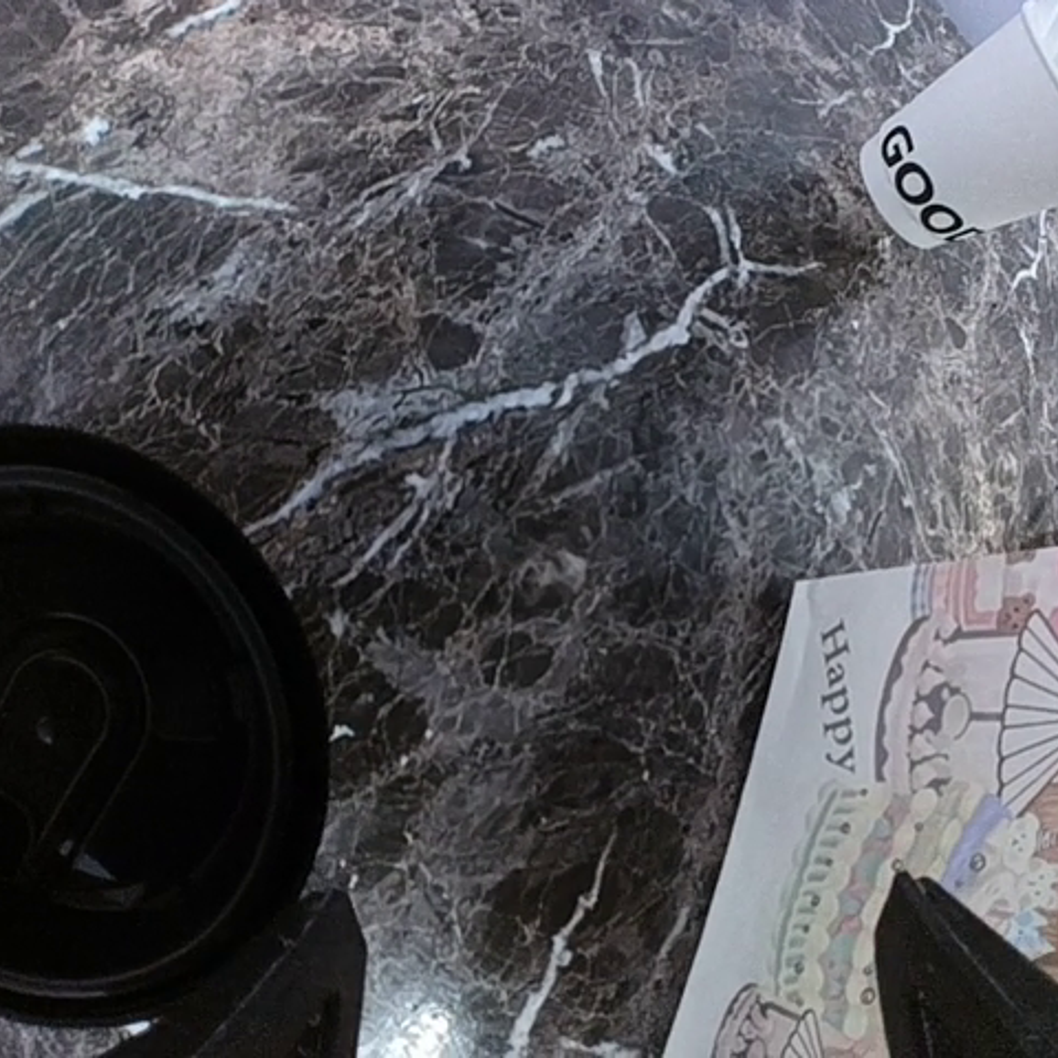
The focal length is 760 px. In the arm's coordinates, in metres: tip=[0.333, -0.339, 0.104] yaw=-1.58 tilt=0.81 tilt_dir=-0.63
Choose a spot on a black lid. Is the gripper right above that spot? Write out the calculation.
Black lid: at (122, 710)
Where the gripper would land: (425, 829)
Error right in the picture ≈ -0.066 m
Error up in the picture ≈ 0.028 m
Picture right, in the arm's axes = (cos(yaw), sin(yaw)) = (cos(-1.58), sin(-1.58)) = (-0.009, -1.000)
Picture up, in the arm's axes = (-sin(yaw), cos(yaw)) = (1.000, -0.009)
Move = error right · picture right + error up · picture up = -0.066 · (-0.009, -1.000) + 0.028 · (1.000, -0.009) = (0.029, 0.066) m
Target = tip + move = (0.333, -0.339) + (0.029, 0.066) = (0.362, -0.273) m
Length of the move = √(0.029² + 0.066²) = 0.072 m
Lined up (within 0.02 m)? 0.072 ≥ 0.02, so no
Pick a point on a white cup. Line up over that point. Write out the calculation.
White cup: at (992, 148)
Where the gripper would land: (425, 829)
Error right in the picture ≈ 0.190 m
Error up in the picture ≈ 0.234 m
Picture right, in the arm's axes = (cos(yaw), sin(yaw)) = (cos(-1.58), sin(-1.58)) = (-0.009, -1.000)
Picture up, in the arm's axes = (-sin(yaw), cos(yaw)) = (1.000, -0.009)
Move = error right · picture right + error up · picture up = 0.190 · (-0.009, -1.000) + 0.234 · (1.000, -0.009) = (0.232, -0.192) m
Target = tip + move = (0.333, -0.339) + (0.232, -0.192) = (0.565, -0.531) m
Length of the move = √(0.232² + (-0.192)²) = 0.301 m
Lined up already (within 0.02 m)? 0.301 ≥ 0.02, so no
